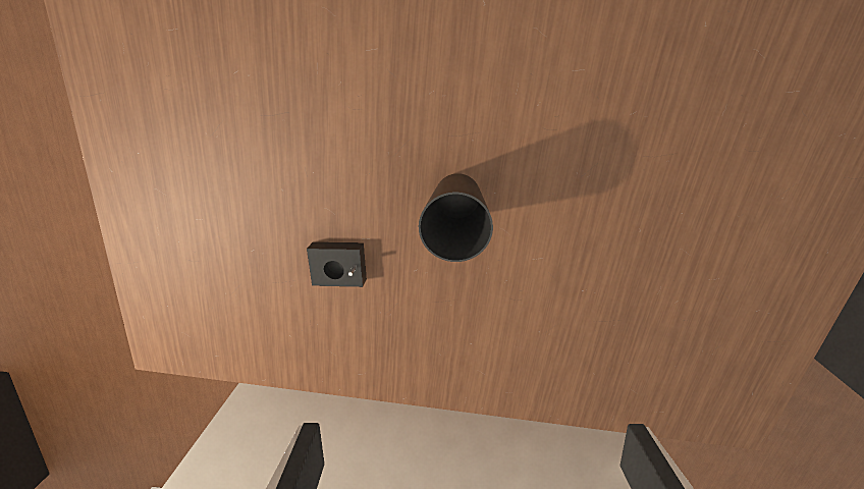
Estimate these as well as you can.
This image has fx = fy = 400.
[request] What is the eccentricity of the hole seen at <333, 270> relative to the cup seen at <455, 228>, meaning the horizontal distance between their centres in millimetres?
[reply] 178
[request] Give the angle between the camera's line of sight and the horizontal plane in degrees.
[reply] 67
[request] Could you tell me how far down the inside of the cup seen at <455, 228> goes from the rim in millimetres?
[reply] 102
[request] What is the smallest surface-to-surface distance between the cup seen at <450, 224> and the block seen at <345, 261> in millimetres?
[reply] 105
